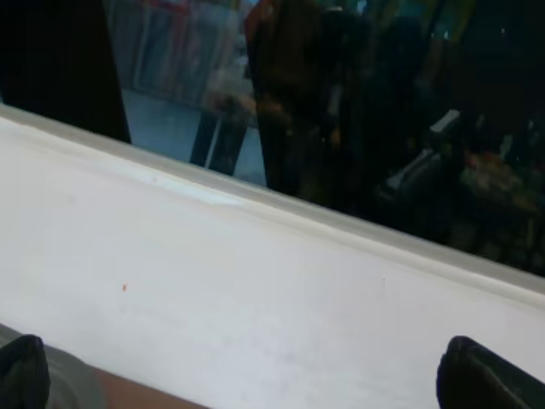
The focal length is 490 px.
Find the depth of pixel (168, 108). 67.2 cm
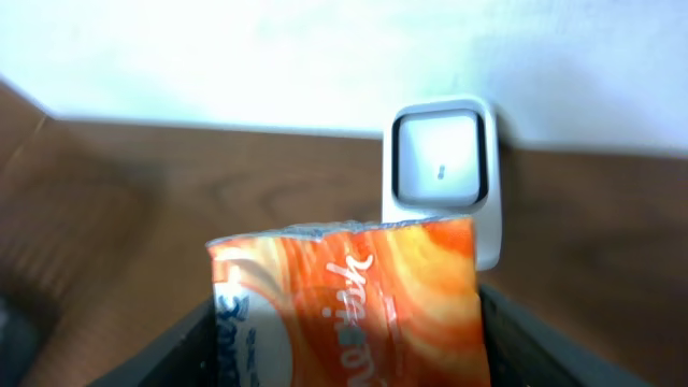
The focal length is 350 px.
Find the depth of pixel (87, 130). 61.5 cm
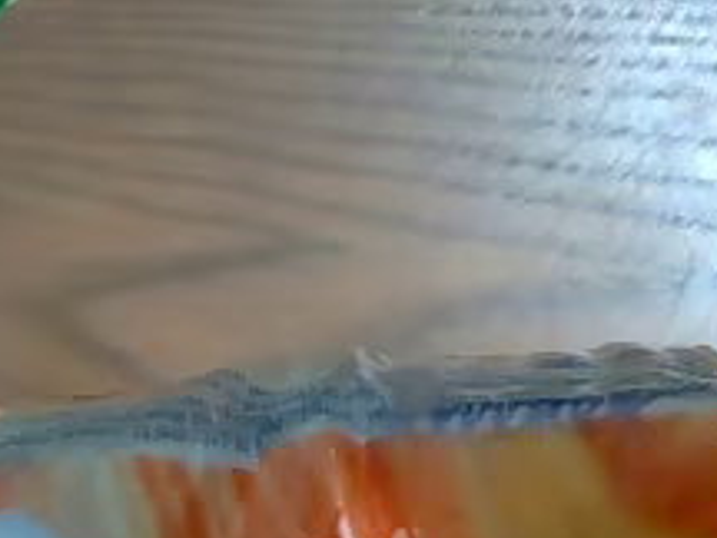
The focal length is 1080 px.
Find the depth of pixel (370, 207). 23.0 cm
